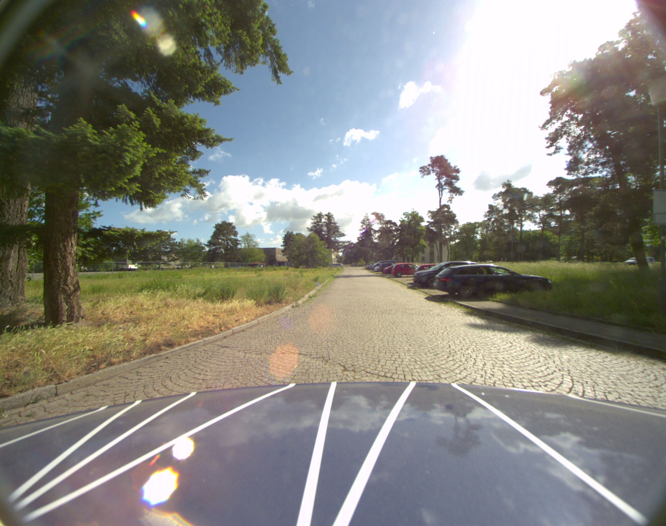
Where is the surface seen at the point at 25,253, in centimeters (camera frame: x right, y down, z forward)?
(-649, -25, 491)

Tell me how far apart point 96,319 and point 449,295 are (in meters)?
11.5

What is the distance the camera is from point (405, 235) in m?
66.0

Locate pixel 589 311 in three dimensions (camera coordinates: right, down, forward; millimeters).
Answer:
(6902, 1231, 6322)

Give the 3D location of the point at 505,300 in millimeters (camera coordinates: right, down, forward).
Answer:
(6402, 1285, 8755)

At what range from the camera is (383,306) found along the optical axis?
9.09m

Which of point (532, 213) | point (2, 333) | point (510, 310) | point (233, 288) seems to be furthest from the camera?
point (532, 213)

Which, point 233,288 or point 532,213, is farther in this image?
point 532,213

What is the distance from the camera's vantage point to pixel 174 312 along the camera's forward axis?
6.95 meters

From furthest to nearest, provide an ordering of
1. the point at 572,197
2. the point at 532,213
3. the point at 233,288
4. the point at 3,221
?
the point at 532,213
the point at 572,197
the point at 233,288
the point at 3,221

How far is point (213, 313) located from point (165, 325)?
1.57 meters

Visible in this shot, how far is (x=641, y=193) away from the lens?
61.3ft

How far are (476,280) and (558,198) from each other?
212ft

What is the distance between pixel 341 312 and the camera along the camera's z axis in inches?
320

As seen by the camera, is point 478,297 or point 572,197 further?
point 572,197

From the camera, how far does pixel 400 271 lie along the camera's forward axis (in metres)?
24.9

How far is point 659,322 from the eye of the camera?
510cm

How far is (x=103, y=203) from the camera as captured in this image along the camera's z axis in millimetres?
4173

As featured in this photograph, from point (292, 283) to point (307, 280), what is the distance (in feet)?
12.3

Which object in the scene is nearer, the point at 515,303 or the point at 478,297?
the point at 515,303

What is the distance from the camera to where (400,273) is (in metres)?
24.9

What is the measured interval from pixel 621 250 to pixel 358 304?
26879 millimetres

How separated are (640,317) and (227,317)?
1035 cm
